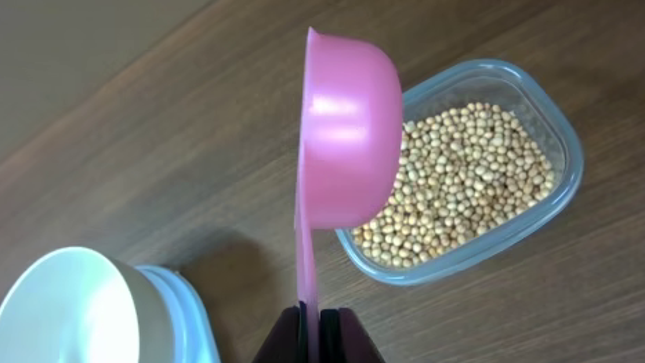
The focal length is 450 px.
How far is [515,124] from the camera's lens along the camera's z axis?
31.8 cm

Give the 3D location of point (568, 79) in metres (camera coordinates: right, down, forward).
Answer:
(0.189, -0.079, 0.340)

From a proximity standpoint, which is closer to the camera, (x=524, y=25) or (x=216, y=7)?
(x=524, y=25)

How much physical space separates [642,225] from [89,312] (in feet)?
1.488

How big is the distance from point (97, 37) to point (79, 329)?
320 mm

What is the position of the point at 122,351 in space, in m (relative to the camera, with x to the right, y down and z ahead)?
(-0.178, 0.151, 0.400)

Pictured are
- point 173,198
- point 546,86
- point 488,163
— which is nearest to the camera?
point 488,163

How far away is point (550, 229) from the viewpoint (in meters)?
0.320

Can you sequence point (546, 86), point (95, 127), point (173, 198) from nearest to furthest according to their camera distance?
point (546, 86) → point (173, 198) → point (95, 127)

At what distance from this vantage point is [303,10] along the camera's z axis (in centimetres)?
46.5

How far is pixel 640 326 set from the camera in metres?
0.286

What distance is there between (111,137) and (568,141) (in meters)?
0.486

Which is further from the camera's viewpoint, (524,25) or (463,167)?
(524,25)

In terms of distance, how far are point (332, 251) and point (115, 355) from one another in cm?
21.6

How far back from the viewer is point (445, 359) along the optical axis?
32.7 cm

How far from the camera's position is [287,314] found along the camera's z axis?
0.088 m

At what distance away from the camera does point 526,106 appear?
292 millimetres

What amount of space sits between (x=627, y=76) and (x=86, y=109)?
583mm

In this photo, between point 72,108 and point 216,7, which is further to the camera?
point 72,108

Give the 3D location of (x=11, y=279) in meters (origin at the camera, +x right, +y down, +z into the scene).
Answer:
(-0.379, 0.119, 0.544)

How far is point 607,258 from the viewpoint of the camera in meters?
0.302

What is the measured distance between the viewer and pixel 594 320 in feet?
0.972

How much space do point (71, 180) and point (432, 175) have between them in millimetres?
452
